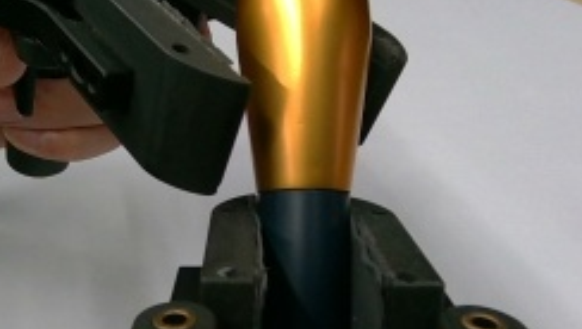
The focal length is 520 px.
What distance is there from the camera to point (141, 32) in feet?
0.26

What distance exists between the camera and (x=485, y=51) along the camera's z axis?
1.319 feet

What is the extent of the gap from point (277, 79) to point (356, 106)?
0.047ft

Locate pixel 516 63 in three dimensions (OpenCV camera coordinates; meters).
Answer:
(0.158, -0.071, 0.385)

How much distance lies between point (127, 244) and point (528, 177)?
0.716 ft

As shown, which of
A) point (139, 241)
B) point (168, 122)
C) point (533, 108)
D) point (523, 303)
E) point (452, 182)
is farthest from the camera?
point (533, 108)

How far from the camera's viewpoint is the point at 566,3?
456mm

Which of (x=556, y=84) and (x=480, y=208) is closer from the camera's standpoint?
(x=480, y=208)

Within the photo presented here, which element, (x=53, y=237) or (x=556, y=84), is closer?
(x=53, y=237)

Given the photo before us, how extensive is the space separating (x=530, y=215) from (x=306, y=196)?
0.22 m

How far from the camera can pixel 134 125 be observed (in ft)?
0.28

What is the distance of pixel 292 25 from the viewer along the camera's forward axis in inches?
3.50

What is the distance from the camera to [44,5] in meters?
0.09

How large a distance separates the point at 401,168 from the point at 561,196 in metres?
0.08

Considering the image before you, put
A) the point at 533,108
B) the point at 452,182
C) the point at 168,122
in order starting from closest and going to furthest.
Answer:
the point at 168,122 → the point at 452,182 → the point at 533,108

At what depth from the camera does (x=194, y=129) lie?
0.264 ft

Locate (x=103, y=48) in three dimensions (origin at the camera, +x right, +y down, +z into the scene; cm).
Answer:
(-3.2, -2.0, 8.7)

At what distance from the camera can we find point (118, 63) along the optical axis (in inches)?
3.33

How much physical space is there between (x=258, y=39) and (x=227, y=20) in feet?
0.19

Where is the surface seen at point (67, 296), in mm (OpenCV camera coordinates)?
(-109, 64, 241)

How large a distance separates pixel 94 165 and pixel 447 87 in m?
0.24

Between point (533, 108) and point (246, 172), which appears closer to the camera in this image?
point (246, 172)

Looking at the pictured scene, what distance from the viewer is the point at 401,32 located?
0.43 m
